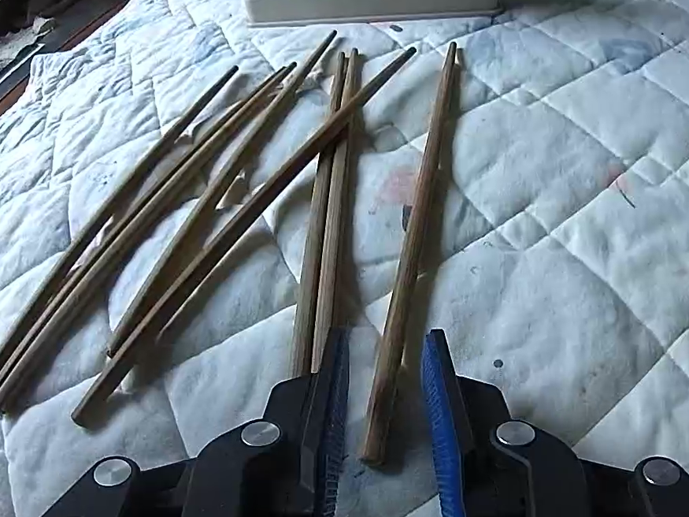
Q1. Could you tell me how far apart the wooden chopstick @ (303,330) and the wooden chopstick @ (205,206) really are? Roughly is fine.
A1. 80mm.

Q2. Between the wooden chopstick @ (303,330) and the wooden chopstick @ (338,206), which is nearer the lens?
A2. The wooden chopstick @ (303,330).

